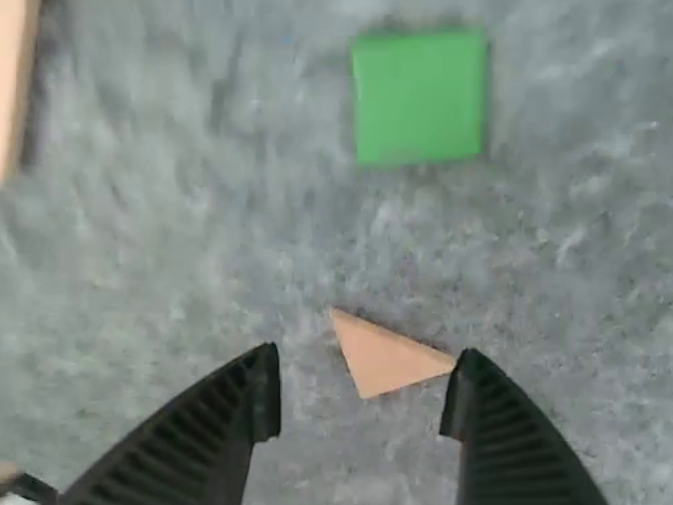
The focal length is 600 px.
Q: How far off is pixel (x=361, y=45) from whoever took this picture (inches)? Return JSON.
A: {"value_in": 6.9}
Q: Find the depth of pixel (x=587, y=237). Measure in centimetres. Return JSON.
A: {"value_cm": 20.1}
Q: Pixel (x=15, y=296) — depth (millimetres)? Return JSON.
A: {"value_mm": 203}
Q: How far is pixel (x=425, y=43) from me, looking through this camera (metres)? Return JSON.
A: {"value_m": 0.173}
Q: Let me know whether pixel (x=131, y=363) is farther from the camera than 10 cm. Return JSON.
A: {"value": true}
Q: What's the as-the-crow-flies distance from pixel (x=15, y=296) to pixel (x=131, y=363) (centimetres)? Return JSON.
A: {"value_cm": 4.5}
